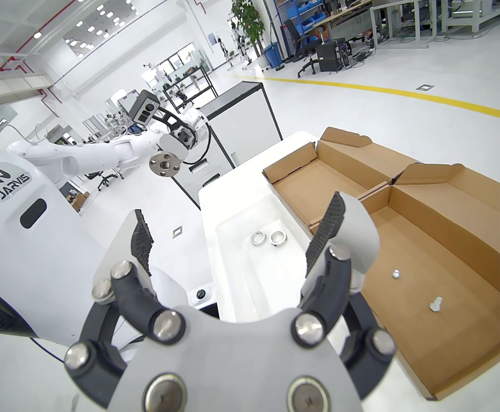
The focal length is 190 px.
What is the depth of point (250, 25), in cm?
427.2
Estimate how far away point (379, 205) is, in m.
0.45
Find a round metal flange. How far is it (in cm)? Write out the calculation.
Location: (165, 165)
Endpoints: (161, 176), (167, 152)
Apparent size = sqrt((167 - 161)^2 + (176 - 152)^2) = 25 px
Actual size: about 4.9 cm
Distance = focal length * actual size / apparent size = 190 * 4.9 / 25 = 37.2 cm
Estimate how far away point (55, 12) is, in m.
3.68
